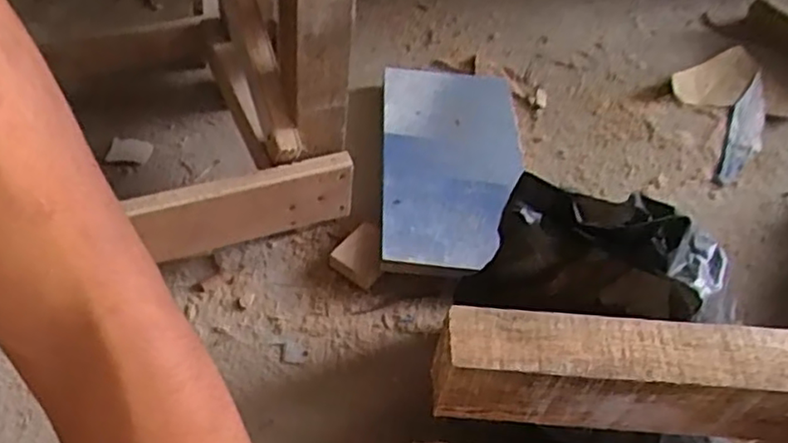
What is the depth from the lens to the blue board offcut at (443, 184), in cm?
63.6
